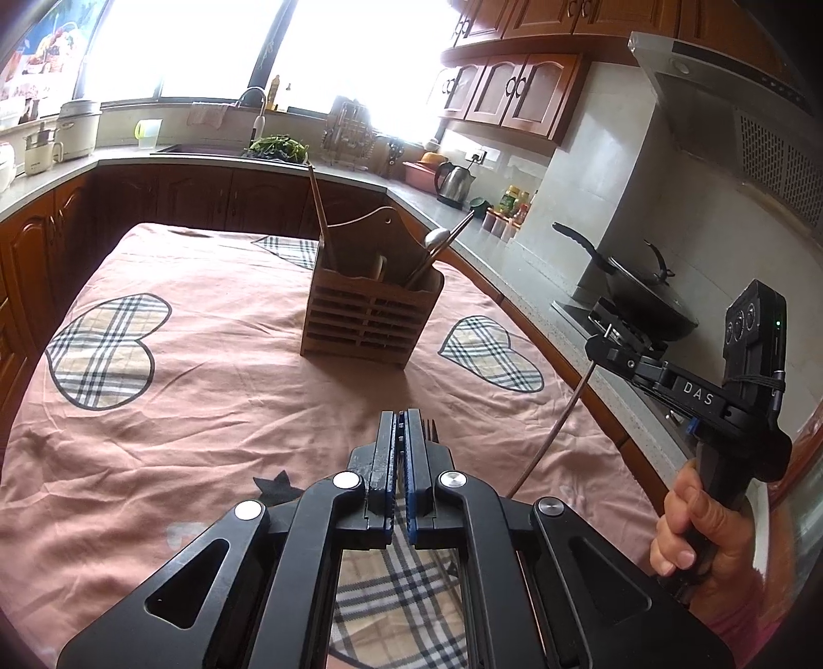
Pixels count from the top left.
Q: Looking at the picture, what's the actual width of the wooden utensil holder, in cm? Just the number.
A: 14.3
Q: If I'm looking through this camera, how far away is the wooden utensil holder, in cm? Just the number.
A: 36.0
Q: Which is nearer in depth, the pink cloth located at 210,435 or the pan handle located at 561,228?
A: pink cloth
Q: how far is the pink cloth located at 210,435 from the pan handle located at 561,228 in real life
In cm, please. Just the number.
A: 79.1
